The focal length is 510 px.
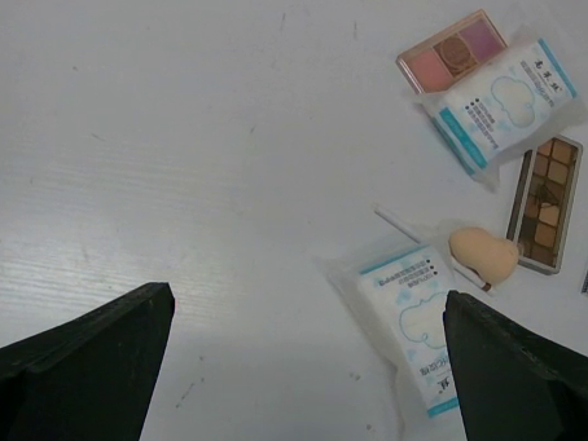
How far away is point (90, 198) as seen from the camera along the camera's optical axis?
0.381 metres

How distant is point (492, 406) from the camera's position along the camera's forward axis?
10.4cm

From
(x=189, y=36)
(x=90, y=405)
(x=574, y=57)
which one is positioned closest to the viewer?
(x=90, y=405)

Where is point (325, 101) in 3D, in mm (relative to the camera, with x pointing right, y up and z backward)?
(27, 100, -431)

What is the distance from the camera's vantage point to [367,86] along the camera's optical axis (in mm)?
441

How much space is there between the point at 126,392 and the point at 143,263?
270 millimetres

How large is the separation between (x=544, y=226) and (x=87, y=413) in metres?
0.434

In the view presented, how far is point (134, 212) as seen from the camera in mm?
384

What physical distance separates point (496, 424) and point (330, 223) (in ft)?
1.023

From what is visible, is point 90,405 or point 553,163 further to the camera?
point 553,163

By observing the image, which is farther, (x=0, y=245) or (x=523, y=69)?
(x=523, y=69)

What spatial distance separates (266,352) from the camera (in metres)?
0.380

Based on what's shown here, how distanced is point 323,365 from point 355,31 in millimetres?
286

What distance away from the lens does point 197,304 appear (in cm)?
37.9

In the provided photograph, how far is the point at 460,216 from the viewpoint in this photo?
1.421 ft

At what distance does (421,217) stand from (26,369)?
0.376 metres

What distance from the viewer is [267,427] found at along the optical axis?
1.214 feet

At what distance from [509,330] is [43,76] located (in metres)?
0.392

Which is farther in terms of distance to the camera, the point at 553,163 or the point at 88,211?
the point at 553,163

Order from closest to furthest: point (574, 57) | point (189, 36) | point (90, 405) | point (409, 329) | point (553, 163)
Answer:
point (90, 405) → point (409, 329) → point (189, 36) → point (553, 163) → point (574, 57)

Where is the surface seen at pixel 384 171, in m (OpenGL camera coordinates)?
(0.076, 0.041, -0.428)

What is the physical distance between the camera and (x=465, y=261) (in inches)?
16.11

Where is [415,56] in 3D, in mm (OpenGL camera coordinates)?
(108, 146, -451)
